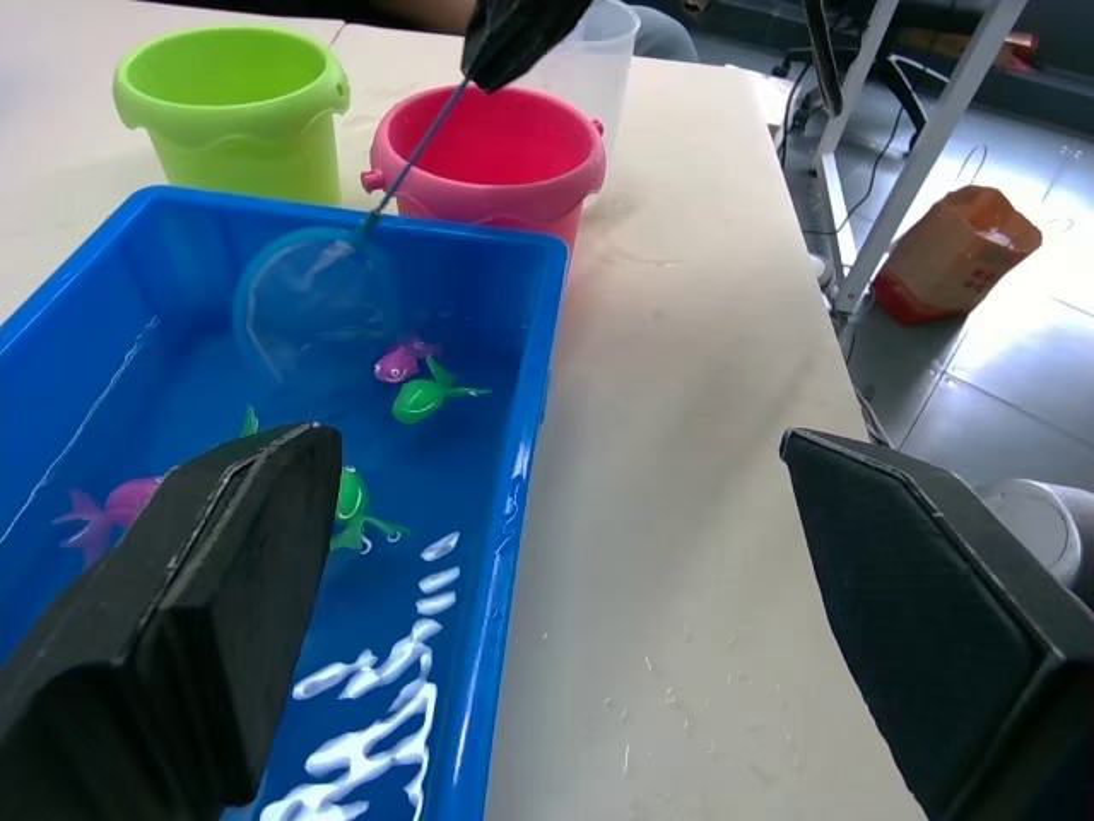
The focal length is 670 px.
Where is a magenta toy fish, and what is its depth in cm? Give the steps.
Location: (397, 366)
Opposite edges: (379, 379), (426, 344)
Apparent span = sqrt((426 - 379)^2 + (379 - 344)^2) = 59 px
Physical span ≈ 2.6 cm
Depth = focal length * physical span / apparent span = 670 * 2.6 / 59 = 29.5 cm
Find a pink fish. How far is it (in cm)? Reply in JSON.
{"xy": [96, 531], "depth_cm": 23.5}
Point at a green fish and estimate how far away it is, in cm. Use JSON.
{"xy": [419, 401], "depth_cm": 27.4}
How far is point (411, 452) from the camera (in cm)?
26.4
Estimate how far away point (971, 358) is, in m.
1.389
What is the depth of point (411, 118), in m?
0.311
